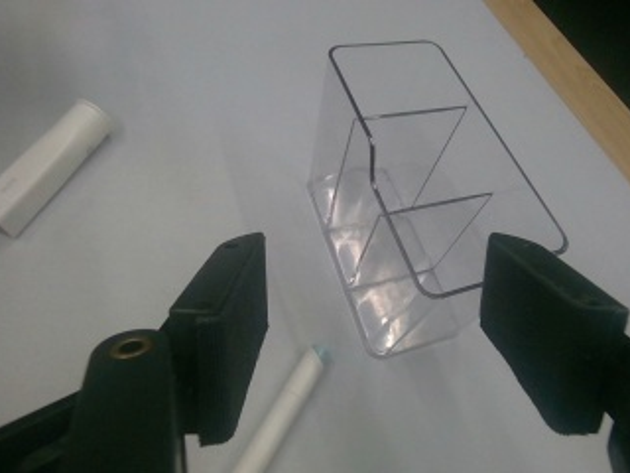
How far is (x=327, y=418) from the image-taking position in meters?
0.213

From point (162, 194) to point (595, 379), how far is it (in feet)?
0.820

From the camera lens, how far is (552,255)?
85 mm

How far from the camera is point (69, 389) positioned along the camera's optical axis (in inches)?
8.08

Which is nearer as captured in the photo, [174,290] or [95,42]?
[174,290]

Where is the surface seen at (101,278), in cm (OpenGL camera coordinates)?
(-11.6, -2.3, -23.5)

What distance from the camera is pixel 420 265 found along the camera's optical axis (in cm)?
15.8

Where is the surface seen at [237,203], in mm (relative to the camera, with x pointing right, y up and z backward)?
(-49, 21, -272)

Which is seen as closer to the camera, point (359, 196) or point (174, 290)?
point (359, 196)

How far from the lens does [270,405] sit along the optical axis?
213 millimetres

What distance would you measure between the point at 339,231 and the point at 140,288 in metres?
0.114

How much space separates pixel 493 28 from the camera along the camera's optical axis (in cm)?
42.0

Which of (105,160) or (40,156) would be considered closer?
(40,156)

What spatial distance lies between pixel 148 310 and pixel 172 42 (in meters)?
0.225

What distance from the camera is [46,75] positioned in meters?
0.304

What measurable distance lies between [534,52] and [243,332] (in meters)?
0.489

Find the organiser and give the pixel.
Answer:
(422,198)

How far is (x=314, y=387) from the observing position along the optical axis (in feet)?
0.722
